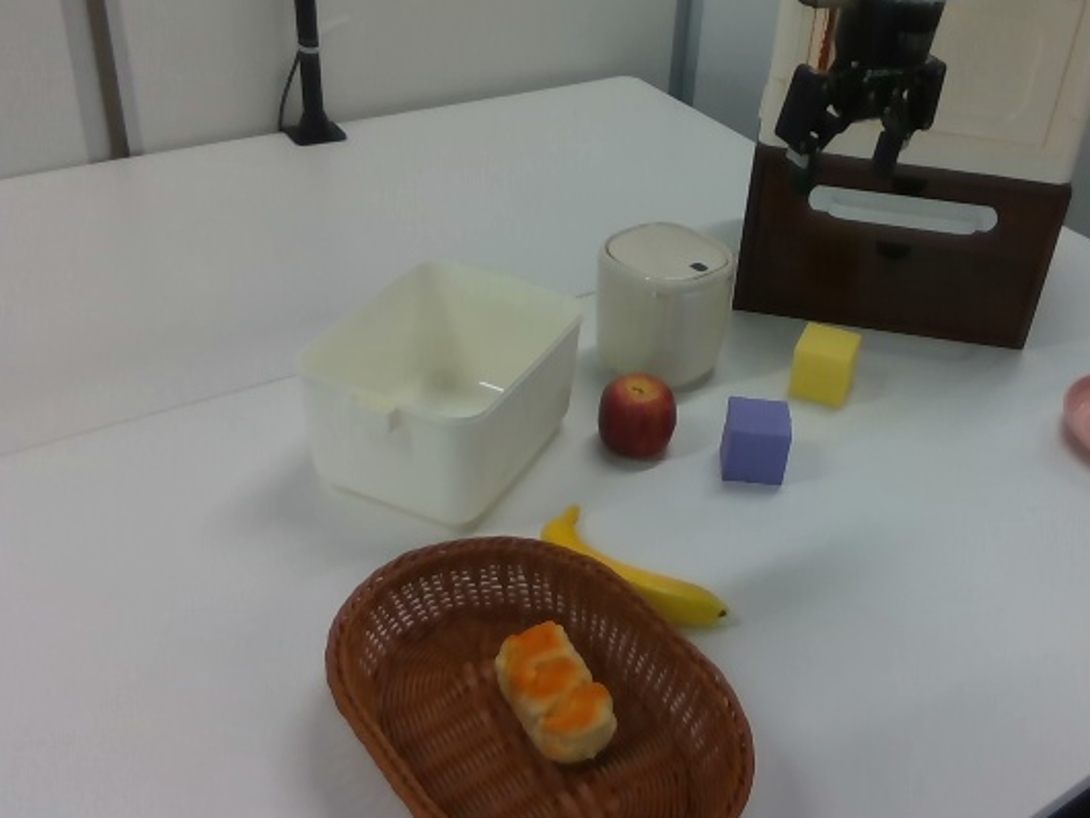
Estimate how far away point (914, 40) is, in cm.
92.5
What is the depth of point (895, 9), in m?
0.913
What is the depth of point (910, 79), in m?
0.988
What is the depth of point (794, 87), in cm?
95.0
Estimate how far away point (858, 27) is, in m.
0.928
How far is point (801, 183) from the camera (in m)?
0.996
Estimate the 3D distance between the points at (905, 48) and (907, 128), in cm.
10.5
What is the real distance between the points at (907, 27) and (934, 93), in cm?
10.9
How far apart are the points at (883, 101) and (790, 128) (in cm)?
8.1
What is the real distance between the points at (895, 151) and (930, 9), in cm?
13.6
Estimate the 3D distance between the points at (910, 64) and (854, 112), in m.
0.055
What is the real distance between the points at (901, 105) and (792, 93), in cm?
9.9
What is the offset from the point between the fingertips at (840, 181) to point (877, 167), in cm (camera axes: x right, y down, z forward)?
3.4, -1.6, 2.2
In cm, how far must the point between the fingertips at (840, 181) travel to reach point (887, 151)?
4.9
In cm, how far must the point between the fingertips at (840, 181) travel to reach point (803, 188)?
5.0
